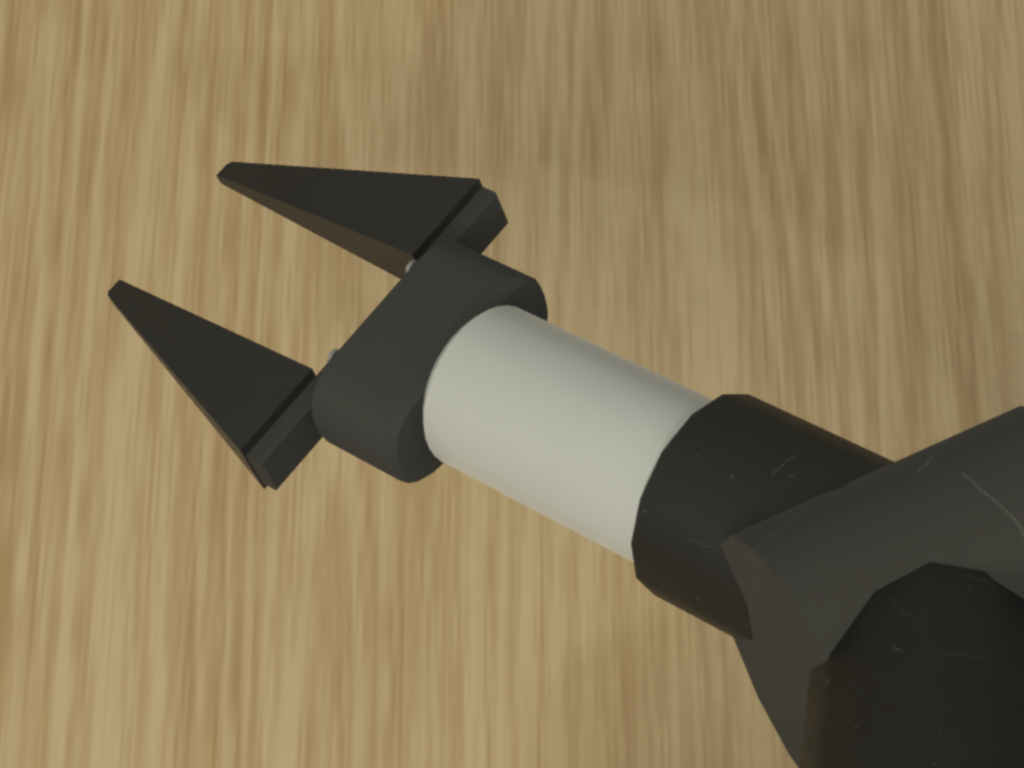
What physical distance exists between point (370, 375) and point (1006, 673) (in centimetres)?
20.6

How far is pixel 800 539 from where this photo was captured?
0.572m

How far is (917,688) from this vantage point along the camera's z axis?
52.2 cm

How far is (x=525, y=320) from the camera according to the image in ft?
2.171

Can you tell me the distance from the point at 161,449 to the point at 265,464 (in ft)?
0.613

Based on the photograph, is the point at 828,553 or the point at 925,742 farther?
the point at 828,553

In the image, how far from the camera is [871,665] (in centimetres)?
53.5

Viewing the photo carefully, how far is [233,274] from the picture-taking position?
883mm

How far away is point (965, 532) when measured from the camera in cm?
56.7

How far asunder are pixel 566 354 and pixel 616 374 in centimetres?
1.6

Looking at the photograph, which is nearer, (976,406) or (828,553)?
(828,553)

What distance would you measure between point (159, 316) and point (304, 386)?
59mm

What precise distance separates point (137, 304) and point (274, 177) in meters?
0.055

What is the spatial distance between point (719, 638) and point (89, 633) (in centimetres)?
20.6

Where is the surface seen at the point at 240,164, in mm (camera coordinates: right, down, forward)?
(-80, -65, 749)

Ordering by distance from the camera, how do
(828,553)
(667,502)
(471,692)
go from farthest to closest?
(471,692), (667,502), (828,553)

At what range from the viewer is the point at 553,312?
87.8 cm

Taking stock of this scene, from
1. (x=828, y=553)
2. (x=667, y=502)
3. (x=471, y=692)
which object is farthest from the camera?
(x=471, y=692)

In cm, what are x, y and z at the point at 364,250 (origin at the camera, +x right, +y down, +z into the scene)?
(-4.2, -3.8, 71.9)

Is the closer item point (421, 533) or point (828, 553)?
point (828, 553)

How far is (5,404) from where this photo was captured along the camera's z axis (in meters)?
0.860

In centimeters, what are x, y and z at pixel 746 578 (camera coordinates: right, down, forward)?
(5.5, 4.5, 58.9)

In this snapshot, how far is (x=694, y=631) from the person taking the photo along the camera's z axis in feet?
2.713
